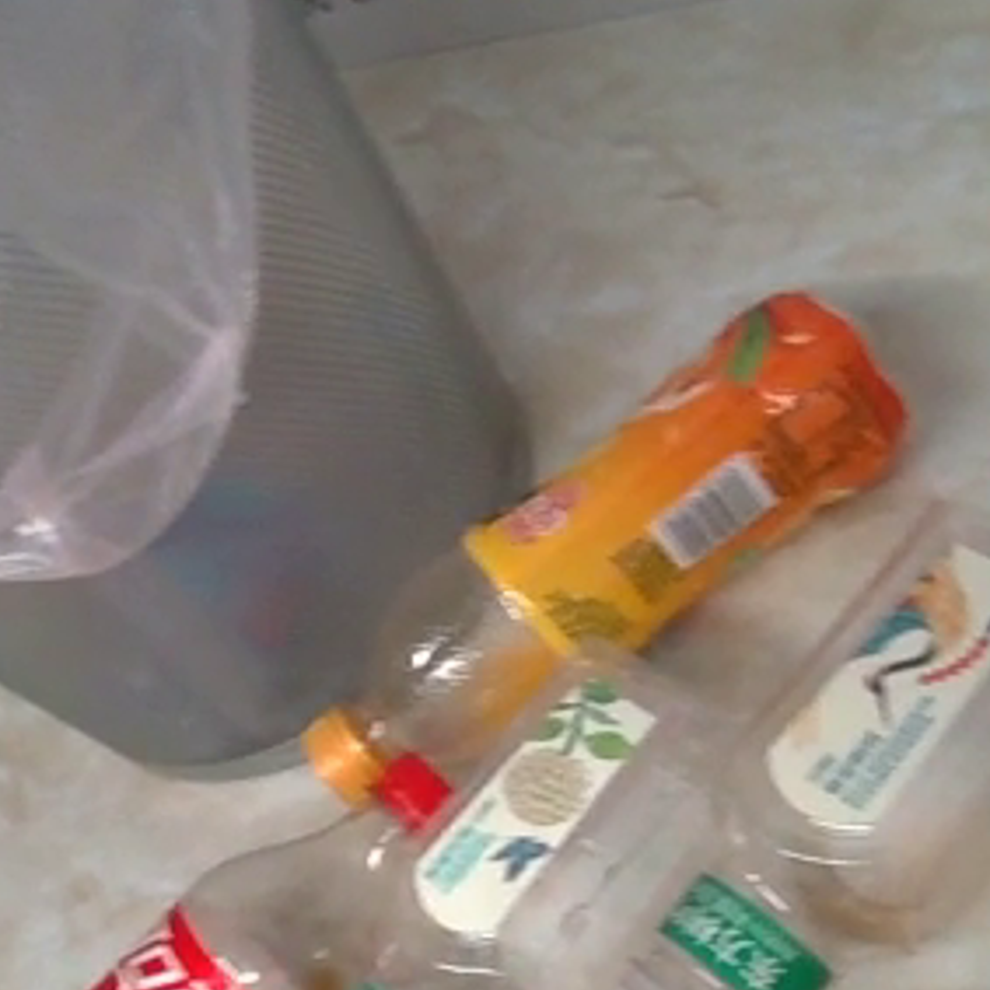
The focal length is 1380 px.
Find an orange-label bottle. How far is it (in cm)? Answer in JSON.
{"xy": [785, 418], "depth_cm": 38.7}
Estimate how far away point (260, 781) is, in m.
0.496
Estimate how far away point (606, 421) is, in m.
0.495
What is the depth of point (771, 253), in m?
0.495
